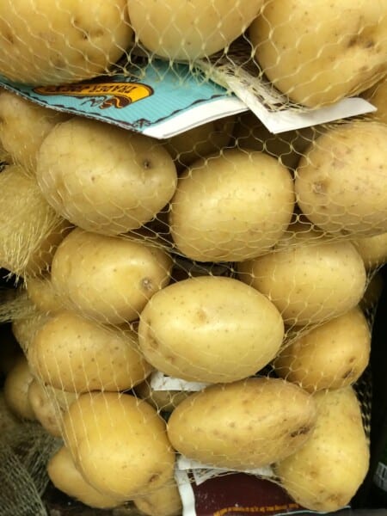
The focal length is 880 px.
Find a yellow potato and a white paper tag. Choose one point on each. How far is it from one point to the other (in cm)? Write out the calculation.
Yellow potato: at (243, 422), depth ≈ 42.7 cm
White paper tag: at (271, 98), depth ≈ 40.6 cm
Gap across the image ≈ 15.4 cm
Depth gap = 42.7 − 40.6 = 2.1 cm
Straight-line distance = √(gap across the image² + depth gap²) = √(15.4² + 2.1²) = 15.5 cm
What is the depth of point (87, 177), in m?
0.40
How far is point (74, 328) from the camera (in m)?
0.47
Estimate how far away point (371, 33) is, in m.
0.39
